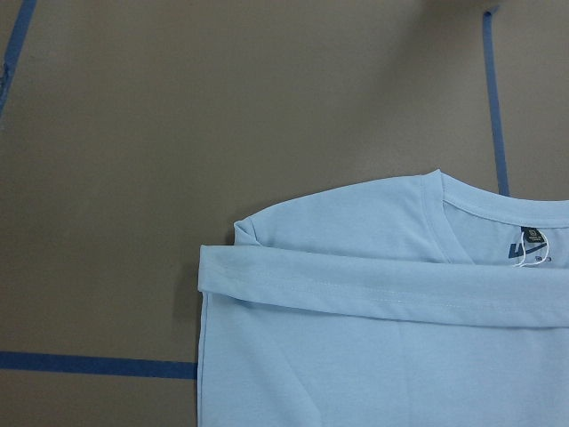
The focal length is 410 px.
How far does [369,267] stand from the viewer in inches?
11.80

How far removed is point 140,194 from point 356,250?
6.32 inches

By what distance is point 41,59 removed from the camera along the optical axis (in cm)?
30.6

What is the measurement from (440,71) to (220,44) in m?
0.197

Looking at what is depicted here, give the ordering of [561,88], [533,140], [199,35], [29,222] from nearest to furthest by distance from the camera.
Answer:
[29,222]
[199,35]
[533,140]
[561,88]

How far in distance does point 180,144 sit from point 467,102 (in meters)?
0.254

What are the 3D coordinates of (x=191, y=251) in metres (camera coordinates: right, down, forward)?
(-0.065, 0.024, 0.286)

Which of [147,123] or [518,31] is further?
[518,31]

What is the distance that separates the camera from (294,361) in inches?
10.73

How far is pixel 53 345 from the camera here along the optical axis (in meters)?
0.253

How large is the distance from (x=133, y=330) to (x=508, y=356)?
0.267 m

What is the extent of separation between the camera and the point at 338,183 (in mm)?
322

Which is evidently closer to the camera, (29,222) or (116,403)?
(116,403)

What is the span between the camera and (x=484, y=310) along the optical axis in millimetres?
310

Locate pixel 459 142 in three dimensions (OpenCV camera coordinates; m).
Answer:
(0.150, -0.063, 0.355)

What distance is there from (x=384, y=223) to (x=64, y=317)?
23.0 cm

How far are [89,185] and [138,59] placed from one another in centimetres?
10.9

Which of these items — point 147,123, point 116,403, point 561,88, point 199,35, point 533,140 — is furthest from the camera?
point 561,88

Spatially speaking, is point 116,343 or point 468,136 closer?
point 116,343

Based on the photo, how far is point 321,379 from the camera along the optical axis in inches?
10.79

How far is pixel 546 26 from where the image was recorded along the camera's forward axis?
41.9 cm

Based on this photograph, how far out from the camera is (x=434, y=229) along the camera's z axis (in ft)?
1.063

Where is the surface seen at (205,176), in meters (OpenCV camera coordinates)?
(-0.058, -0.029, 0.304)
